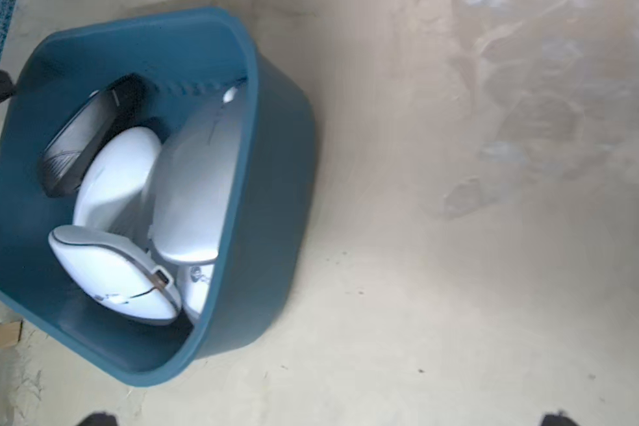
Of the teal storage box and the white mouse seen at column 107, row 265, nearest the camera position is the white mouse.
The overall length of the white mouse seen at column 107, row 265 works out to 0.081 metres.
Taking depth into account, the teal storage box seen at column 189, row 50 and the white mouse seen at column 107, row 265 are 0.121 metres apart.
